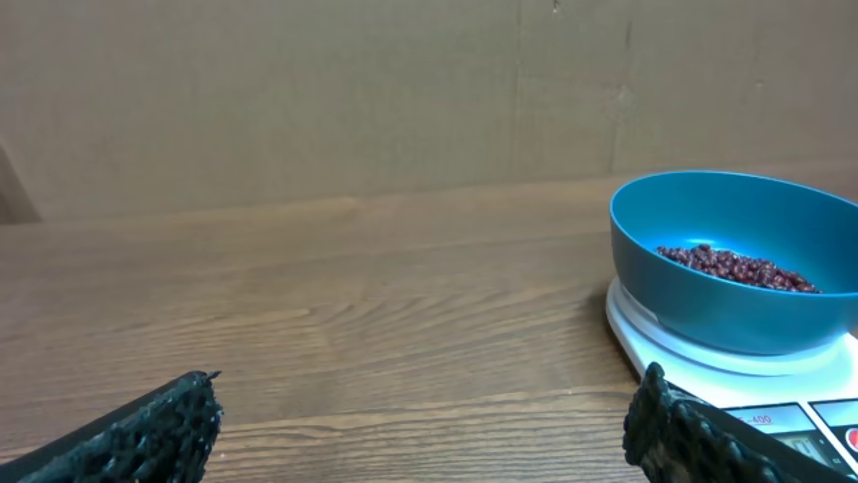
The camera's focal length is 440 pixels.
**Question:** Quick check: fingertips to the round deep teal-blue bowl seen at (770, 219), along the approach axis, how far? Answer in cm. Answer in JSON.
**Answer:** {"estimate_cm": 24}

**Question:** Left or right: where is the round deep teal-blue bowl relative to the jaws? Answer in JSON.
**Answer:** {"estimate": "right"}

